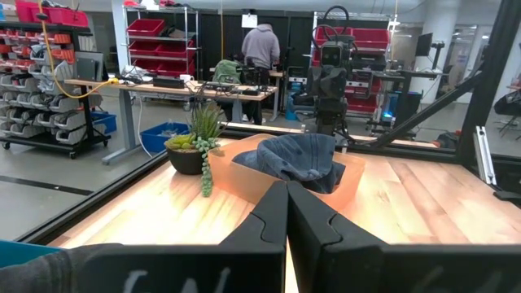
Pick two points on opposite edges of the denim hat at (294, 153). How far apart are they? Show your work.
Actual span ≈ 16.7 cm
Edge pixels: (261, 141), (344, 171)
Span in pixels = √((344 - 261)² + (171 - 141)²) = 88 px
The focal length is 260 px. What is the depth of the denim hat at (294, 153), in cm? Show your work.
Depth = focal length × actual span / span in pixels = 260 × 16.7 / 88 = 49.3 cm
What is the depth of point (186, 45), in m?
4.66
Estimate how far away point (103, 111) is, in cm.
322.9
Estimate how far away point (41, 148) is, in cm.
291.5
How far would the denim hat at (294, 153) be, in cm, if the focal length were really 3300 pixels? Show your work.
Depth = focal length × actual span / span in pixels = 3300 × 16.7 / 88 = 626.2 cm
